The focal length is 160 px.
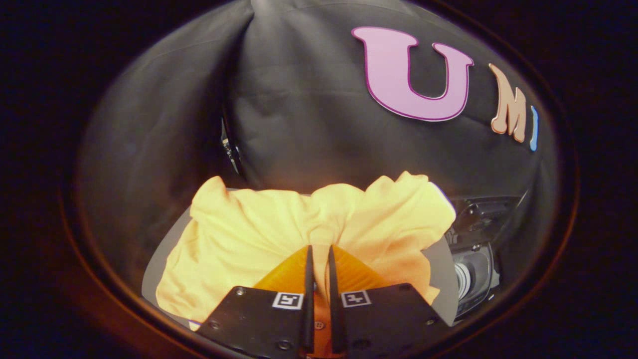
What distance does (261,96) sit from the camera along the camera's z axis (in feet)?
1.055

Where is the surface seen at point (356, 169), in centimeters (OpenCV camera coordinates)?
(8.4, -4.8, 39.8)

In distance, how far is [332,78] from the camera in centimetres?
25.2

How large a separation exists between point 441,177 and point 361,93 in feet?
1.048

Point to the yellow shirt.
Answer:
[279,234]

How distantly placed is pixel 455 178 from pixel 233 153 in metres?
0.672

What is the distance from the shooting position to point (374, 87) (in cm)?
23.5

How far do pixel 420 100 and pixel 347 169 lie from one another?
0.840 feet

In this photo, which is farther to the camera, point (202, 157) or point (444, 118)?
point (202, 157)

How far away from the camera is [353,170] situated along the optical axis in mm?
403

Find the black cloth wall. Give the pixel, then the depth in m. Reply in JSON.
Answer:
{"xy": [308, 109], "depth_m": 0.321}

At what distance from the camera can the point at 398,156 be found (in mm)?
345

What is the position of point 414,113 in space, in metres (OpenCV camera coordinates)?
(0.183, -0.165, 0.257)

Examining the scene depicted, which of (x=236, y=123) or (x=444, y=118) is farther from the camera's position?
(x=236, y=123)

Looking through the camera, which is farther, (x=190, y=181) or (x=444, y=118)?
(x=190, y=181)

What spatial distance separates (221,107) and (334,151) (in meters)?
0.350

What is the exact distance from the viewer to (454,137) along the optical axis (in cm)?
27.4

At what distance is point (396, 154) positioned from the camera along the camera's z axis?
34.3 cm

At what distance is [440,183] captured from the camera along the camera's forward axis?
0.372 m
